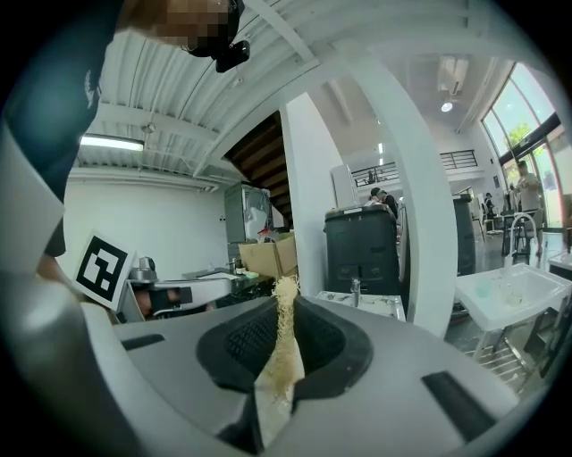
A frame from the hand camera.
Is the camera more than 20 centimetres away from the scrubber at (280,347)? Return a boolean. false
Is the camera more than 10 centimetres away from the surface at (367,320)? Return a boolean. false
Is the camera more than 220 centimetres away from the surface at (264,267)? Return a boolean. false
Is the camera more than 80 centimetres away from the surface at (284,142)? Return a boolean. true
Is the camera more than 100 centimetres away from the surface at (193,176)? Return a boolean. true
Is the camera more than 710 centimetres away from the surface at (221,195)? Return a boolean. false
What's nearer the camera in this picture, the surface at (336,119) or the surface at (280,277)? surface at (280,277)
